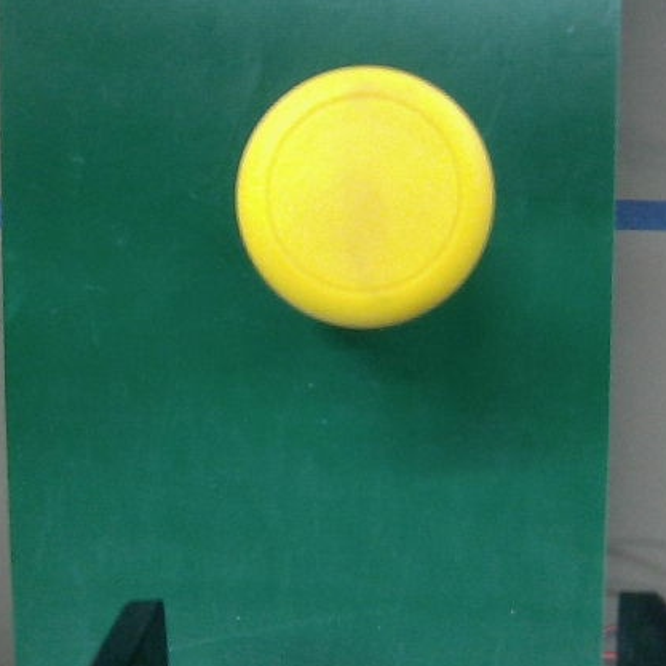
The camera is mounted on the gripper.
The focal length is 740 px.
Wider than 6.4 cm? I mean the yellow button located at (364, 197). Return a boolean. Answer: false
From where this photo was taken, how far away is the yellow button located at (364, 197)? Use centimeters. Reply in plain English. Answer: It's 13.7 cm away.
